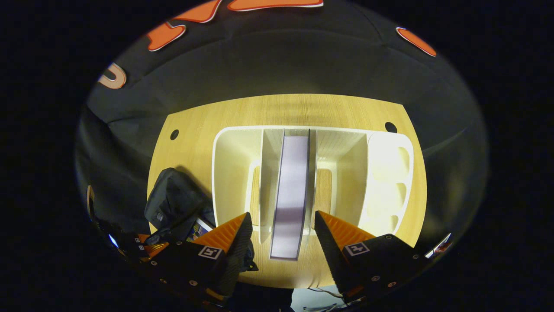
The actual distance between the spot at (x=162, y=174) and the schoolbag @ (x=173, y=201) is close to 12.8 cm.
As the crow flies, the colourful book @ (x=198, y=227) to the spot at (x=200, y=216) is 4.2 cm.
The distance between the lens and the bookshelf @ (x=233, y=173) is 30.1 cm.
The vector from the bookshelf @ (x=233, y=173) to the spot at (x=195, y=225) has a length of 24.6 cm.
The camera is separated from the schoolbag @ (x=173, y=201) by 32.6 cm.
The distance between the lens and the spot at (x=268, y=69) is 28.6 cm.
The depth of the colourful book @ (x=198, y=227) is 32.3 cm.
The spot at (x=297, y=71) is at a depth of 28.9 cm.
